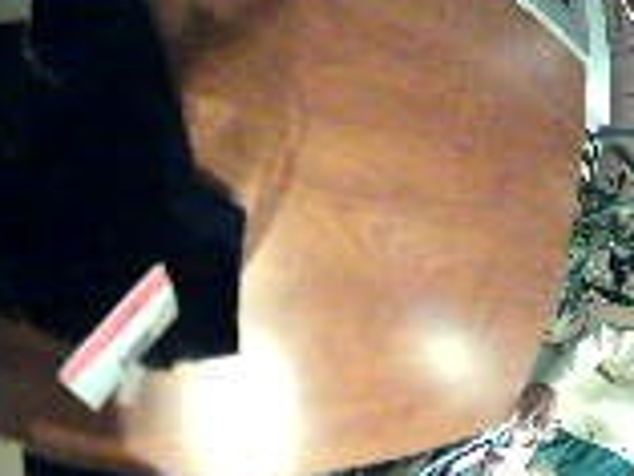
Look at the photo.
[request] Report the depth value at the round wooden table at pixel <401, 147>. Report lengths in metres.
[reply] About 0.258 m
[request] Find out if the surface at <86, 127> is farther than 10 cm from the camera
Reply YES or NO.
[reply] YES
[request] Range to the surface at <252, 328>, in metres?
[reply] About 0.249 m
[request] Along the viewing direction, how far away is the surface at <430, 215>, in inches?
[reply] About 11.0 in
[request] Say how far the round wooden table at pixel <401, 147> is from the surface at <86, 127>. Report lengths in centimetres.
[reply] About 25.4 cm
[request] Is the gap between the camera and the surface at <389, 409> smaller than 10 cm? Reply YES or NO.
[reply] NO
